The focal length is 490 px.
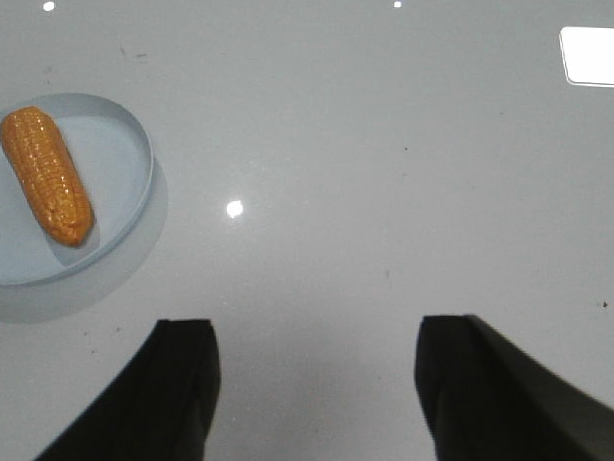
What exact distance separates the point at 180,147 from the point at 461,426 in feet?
1.284

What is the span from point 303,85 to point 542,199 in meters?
0.232

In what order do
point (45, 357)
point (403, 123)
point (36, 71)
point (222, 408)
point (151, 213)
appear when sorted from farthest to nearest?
point (36, 71) > point (403, 123) > point (151, 213) > point (45, 357) > point (222, 408)

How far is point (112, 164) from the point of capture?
42.8 cm

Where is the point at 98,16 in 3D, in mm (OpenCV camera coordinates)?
(-222, -227, 522)

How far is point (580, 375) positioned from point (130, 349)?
0.305 metres

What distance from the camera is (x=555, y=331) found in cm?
34.3

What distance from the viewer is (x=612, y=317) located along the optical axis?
13.62 inches

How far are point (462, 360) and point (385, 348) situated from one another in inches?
9.96

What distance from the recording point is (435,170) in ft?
1.346

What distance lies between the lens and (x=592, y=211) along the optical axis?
1.267 ft

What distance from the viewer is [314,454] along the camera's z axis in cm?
31.3

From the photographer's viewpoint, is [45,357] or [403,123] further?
[403,123]

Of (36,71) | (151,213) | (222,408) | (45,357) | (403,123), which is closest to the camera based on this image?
(222,408)

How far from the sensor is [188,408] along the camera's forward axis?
8.7 centimetres

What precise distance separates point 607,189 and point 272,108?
0.288m

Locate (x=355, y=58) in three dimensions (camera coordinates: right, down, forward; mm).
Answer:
(48, -167, 477)

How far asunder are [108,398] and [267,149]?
14.10 inches

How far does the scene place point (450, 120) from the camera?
43.5 cm

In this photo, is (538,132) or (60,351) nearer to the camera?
(60,351)

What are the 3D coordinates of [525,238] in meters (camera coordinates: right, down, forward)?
(0.166, 0.006, 0.377)

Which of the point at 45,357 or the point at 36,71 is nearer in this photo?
the point at 45,357

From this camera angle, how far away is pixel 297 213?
39.6 centimetres
